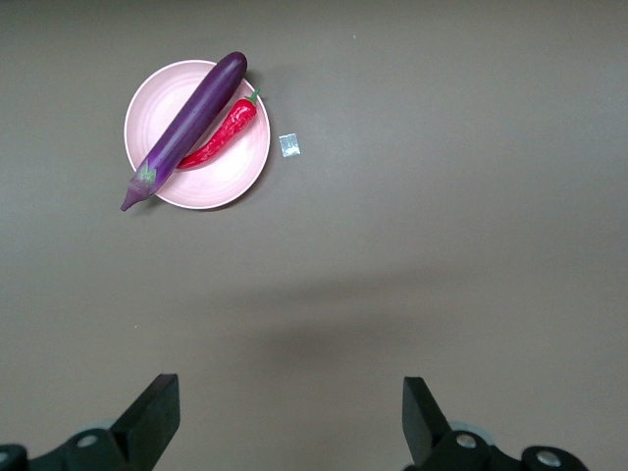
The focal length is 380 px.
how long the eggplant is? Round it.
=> 26 cm
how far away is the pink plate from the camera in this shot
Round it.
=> 53 cm
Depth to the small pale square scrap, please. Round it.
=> 53 cm
